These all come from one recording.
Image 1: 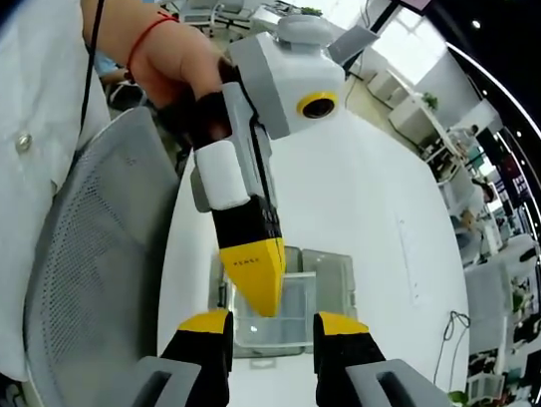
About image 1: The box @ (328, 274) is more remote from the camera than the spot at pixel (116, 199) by 0.133 m.
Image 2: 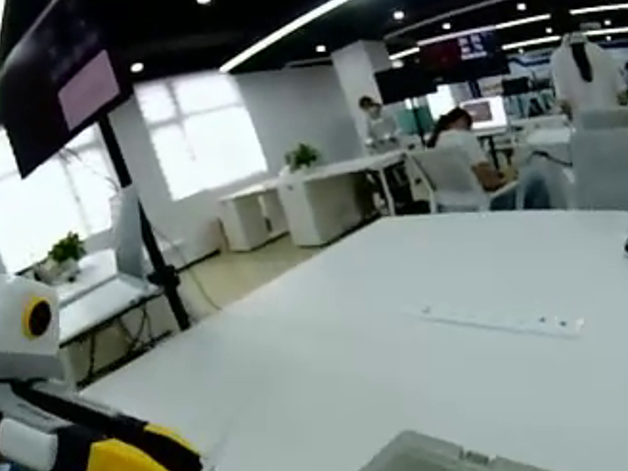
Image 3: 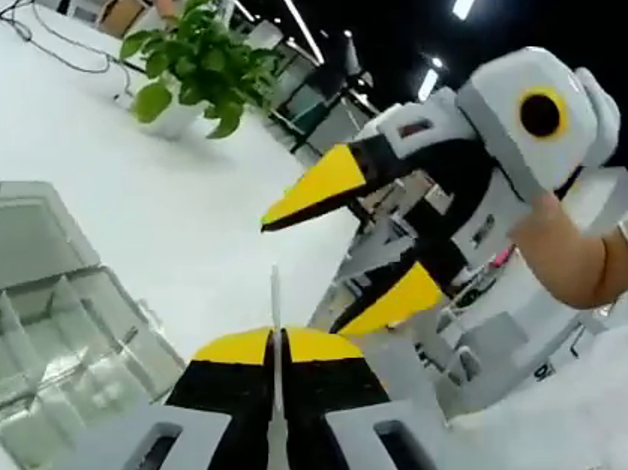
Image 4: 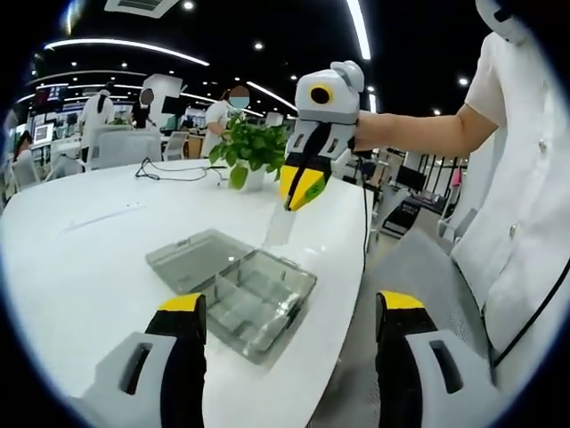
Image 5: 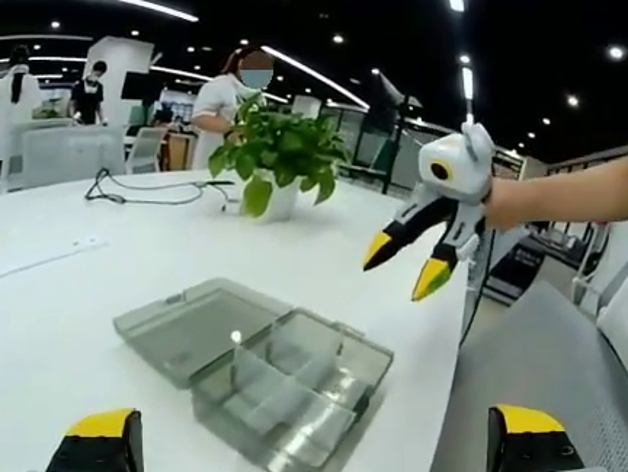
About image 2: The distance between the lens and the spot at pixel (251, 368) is 0.612 m.
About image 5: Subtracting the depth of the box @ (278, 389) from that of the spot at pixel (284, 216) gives 0.578 m.
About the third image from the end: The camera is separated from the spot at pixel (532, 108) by 0.117 m.
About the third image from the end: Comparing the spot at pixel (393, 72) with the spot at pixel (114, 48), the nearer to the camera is the spot at pixel (114, 48).
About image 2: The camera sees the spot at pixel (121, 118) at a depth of 4.765 m.
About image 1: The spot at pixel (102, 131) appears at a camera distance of 0.165 m.
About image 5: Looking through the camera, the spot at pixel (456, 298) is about 0.582 m away.
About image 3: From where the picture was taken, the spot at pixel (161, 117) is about 0.563 m away.
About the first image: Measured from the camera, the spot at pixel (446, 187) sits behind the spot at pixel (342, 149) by 1.074 m.
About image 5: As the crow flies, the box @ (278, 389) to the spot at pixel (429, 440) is 0.155 m.
